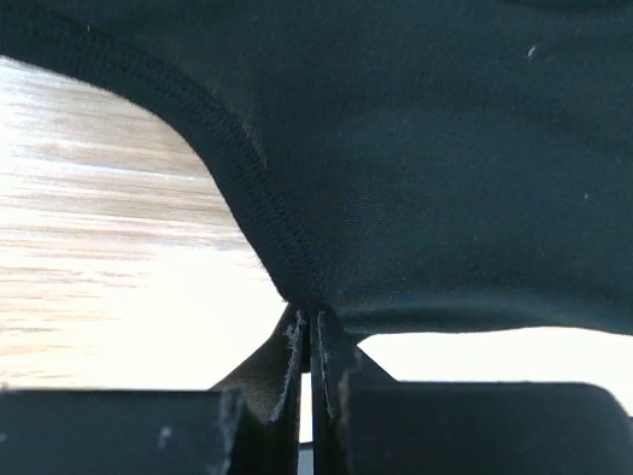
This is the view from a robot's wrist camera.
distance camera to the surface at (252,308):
19 centimeters.
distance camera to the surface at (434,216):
19 centimeters.
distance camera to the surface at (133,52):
13 centimeters.
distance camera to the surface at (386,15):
15 centimeters.
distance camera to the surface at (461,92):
17 centimeters.
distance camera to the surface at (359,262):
19 centimeters.
